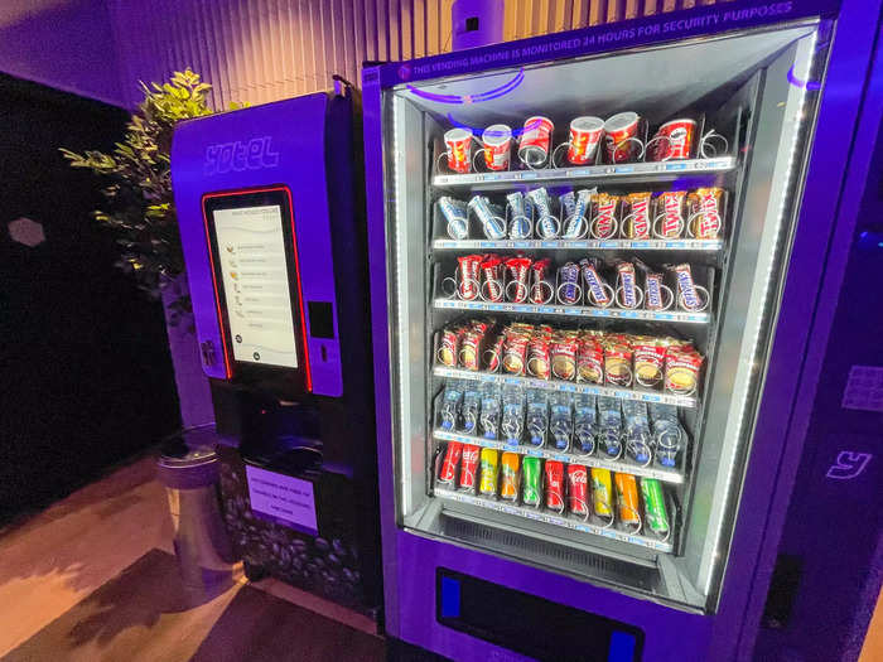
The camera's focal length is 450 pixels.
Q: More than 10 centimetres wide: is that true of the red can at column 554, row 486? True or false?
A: False.
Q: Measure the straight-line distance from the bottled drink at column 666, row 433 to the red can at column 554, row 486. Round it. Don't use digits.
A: Thirty-seven centimetres.
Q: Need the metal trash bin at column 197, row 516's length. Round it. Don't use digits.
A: Sixty centimetres.
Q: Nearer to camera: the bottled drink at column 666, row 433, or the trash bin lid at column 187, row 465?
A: The bottled drink.
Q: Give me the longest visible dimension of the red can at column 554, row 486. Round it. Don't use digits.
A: Sixteen centimetres.
